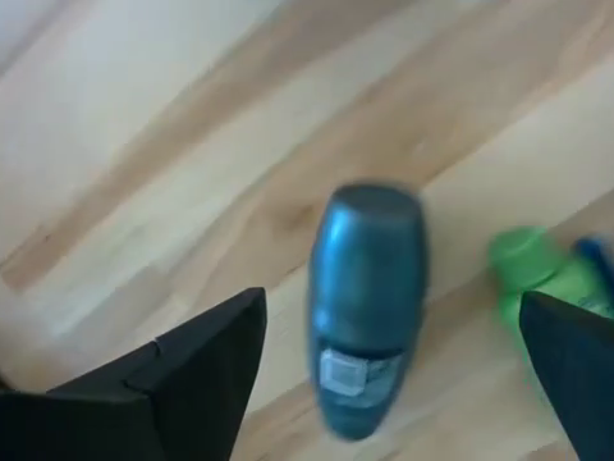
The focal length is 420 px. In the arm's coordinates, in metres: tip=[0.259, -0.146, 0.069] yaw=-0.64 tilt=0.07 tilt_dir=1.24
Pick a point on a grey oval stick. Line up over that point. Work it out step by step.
Grey oval stick: at (363, 305)
Where the gripper would land: (389, 268)
Error right in the picture ≈ -0.009 m
Error up in the picture ≈ -0.013 m
Picture right, in the arm's axes = (cos(yaw), sin(yaw)) = (cos(-0.64), sin(-0.64)) = (0.802, -0.597)
Picture up, in the arm's axes = (-sin(yaw), cos(yaw)) = (0.597, 0.802)
Move = error right × picture right + error up × picture up = -0.009 × (0.802, -0.597) + (-0.013) × (0.597, 0.802) = (-0.015, -0.005) m
Target = tip + move = (0.259, -0.146) + (-0.015, -0.005) = (0.244, -0.151) m
Distance to move = √((-0.015)² + (-0.005)²) = 0.016 m
Lined up to begin with (within 0.02 m)? 0.016 < 0.02, so yes
